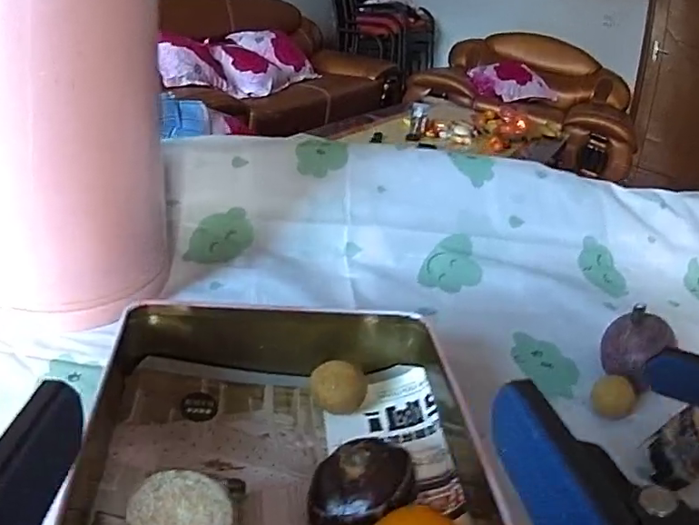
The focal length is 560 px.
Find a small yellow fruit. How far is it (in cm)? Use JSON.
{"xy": [339, 386], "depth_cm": 25.7}
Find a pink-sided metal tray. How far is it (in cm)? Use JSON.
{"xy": [265, 324], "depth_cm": 27.4}
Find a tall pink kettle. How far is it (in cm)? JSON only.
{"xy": [47, 123], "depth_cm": 26.7}
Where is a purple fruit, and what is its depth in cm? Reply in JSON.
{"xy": [635, 347], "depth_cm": 27.5}
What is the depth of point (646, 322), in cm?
27.9
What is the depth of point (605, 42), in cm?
356.6
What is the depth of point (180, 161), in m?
0.450
